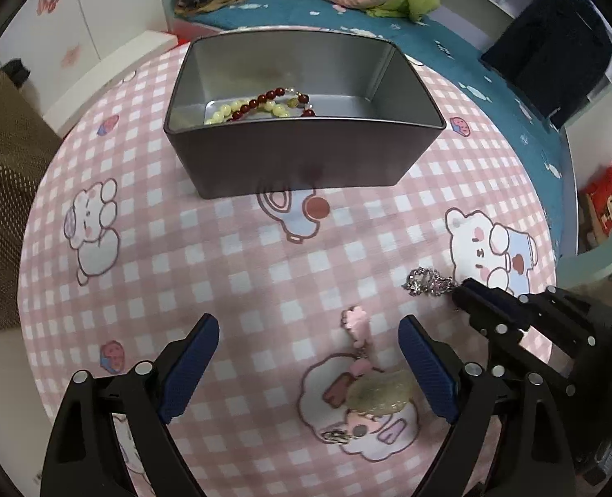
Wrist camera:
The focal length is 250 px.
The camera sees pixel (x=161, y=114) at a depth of 0.17 metres.
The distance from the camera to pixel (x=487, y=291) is 0.13 metres.
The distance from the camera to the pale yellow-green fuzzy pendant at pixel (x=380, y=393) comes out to 0.13 metres.
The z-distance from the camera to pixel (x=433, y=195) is 0.18 metres.
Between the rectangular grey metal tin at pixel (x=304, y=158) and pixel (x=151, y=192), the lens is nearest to the rectangular grey metal tin at pixel (x=304, y=158).
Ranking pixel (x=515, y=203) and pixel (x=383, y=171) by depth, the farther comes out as pixel (x=515, y=203).
